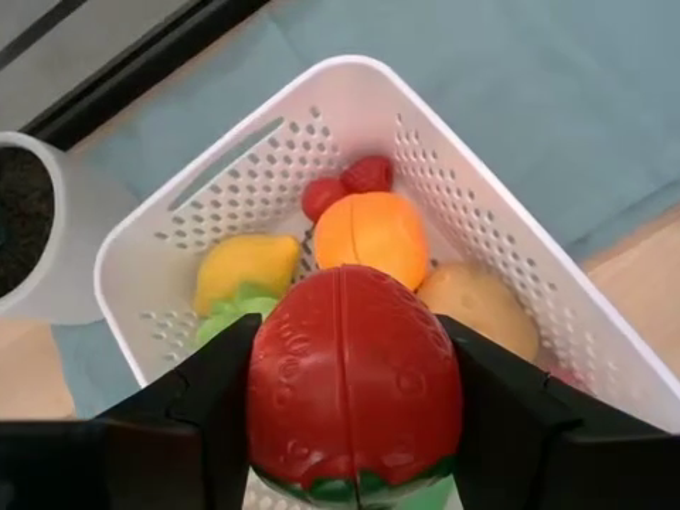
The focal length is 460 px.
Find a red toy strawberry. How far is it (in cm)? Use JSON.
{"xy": [353, 381], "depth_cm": 7.1}
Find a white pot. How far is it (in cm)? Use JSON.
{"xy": [9, 225], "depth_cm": 21.9}
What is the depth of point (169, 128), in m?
0.290
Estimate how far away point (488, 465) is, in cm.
7.5
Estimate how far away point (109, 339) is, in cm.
27.9
